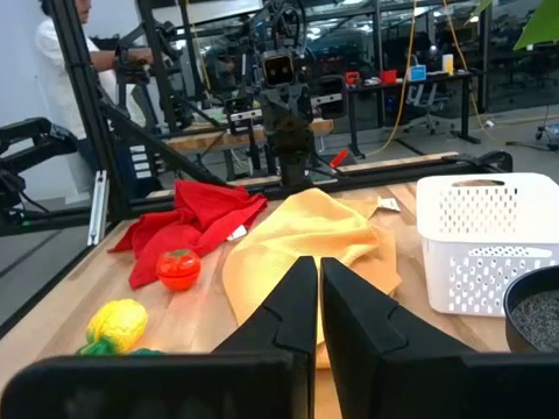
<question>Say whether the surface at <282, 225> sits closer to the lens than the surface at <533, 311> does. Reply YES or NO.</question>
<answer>NO</answer>
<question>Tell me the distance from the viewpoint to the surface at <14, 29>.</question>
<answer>3.189 m</answer>
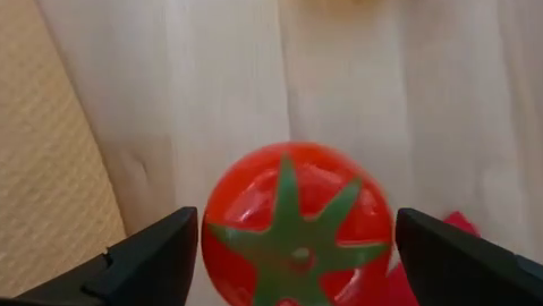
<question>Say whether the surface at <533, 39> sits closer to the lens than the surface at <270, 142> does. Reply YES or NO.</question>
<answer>NO</answer>
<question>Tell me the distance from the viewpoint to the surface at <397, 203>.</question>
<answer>0.161 m</answer>
